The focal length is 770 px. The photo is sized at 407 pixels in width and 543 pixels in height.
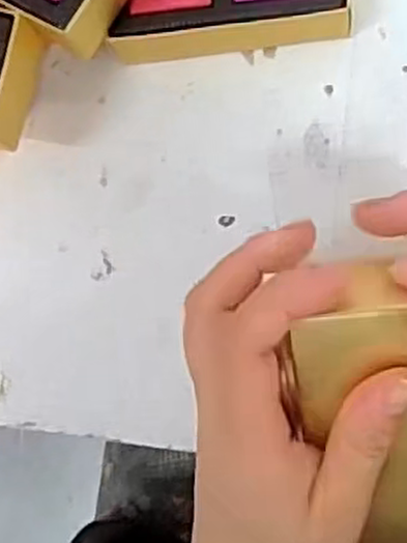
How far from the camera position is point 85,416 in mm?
367

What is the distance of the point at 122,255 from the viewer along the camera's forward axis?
375mm

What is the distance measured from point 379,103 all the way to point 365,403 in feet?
0.596

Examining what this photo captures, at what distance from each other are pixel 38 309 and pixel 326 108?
0.561 ft

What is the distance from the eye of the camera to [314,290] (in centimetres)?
23.0

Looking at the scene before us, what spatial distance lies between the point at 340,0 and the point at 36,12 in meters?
0.134

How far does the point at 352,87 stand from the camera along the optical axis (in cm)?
36.6

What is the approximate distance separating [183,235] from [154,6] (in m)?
0.108

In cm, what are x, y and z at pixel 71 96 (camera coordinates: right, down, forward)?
(-6.6, -8.8, 39.1)

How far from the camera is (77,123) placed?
0.390 m

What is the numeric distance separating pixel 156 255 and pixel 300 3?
5.31 inches

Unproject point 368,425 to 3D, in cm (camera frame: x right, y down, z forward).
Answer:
(5.1, 4.7, 23.4)

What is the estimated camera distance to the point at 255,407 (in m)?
0.232

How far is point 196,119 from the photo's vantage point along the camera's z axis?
0.379 meters

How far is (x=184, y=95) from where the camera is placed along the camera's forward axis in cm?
38.1

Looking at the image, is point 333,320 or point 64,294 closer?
point 333,320

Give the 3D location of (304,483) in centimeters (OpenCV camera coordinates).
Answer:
(3.3, 6.8, 24.4)

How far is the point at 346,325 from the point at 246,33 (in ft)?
0.645

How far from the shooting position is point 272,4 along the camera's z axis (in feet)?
1.155

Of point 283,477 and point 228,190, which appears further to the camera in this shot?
point 228,190
